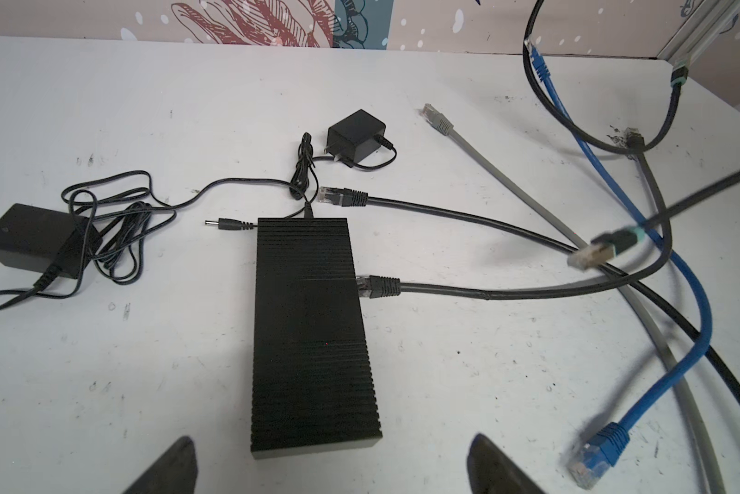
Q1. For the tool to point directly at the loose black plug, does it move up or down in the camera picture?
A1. Up

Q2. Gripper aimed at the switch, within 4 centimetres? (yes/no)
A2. Yes

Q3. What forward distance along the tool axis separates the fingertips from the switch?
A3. 8.5 centimetres

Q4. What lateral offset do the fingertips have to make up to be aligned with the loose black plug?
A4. Right by 0.6 centimetres

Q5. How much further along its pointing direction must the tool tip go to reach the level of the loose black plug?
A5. 20.9 centimetres

